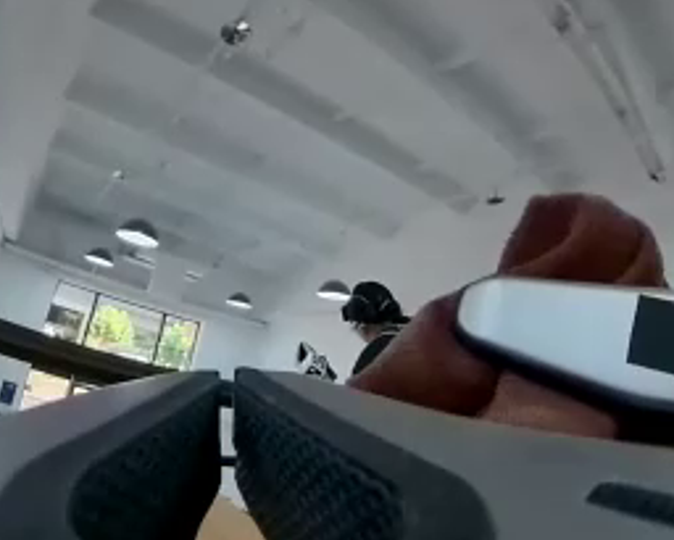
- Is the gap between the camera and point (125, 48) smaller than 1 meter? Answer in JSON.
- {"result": false}
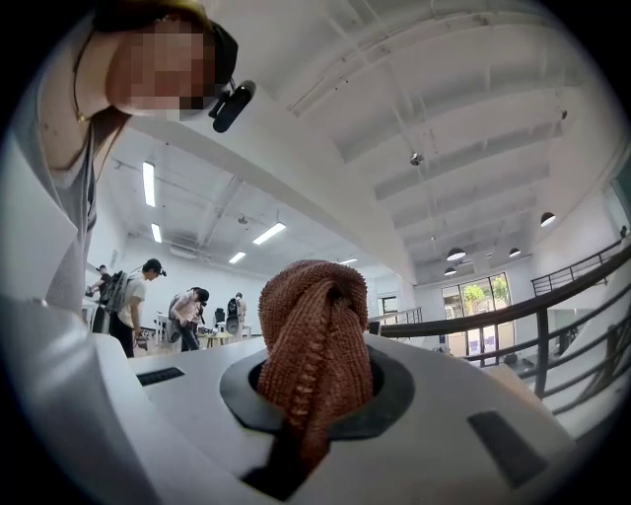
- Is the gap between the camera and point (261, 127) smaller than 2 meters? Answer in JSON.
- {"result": true}
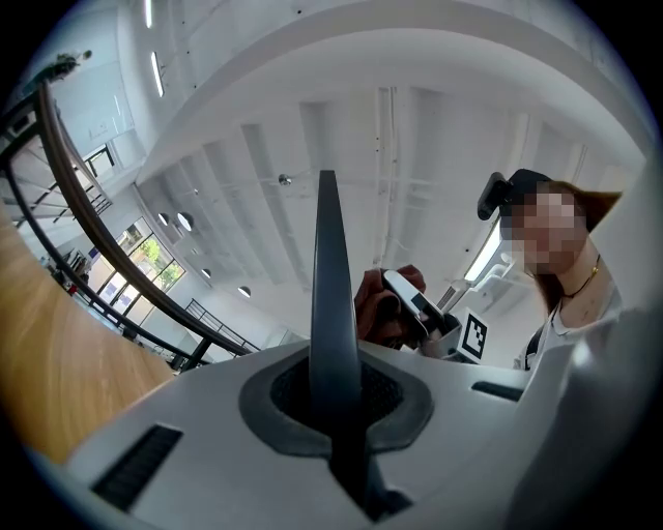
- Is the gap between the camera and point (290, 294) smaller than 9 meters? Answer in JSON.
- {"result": true}
